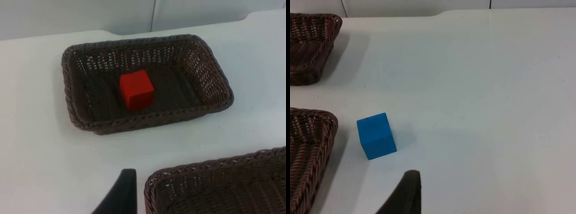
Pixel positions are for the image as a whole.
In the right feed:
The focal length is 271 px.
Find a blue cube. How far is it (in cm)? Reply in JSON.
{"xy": [376, 136], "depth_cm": 41.7}
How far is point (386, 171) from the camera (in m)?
0.429
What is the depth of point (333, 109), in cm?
52.4
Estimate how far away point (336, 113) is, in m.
0.517
